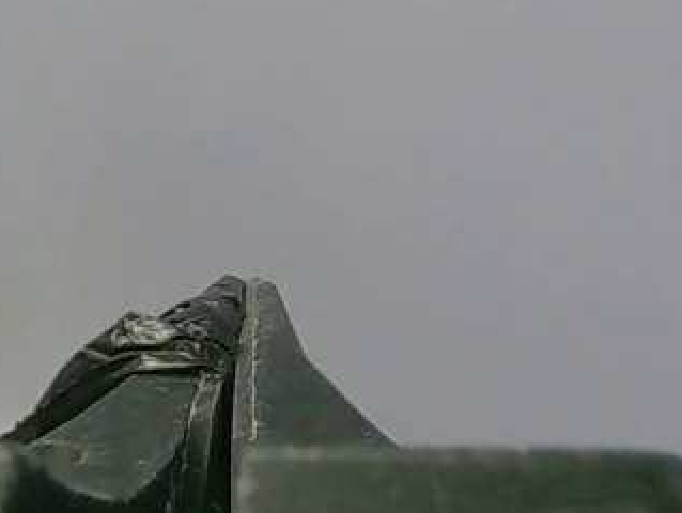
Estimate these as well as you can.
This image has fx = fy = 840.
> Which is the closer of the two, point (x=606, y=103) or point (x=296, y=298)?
Point (x=606, y=103), I think.
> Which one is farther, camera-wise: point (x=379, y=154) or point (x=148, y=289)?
Point (x=148, y=289) is further away.
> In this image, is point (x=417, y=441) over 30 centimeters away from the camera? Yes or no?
yes
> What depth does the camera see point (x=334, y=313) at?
I'd estimate 64.6 centimeters.
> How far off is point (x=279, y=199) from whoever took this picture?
The depth is 61.5 centimeters.
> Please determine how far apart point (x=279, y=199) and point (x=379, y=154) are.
Roughly 9.0 centimeters in a straight line.
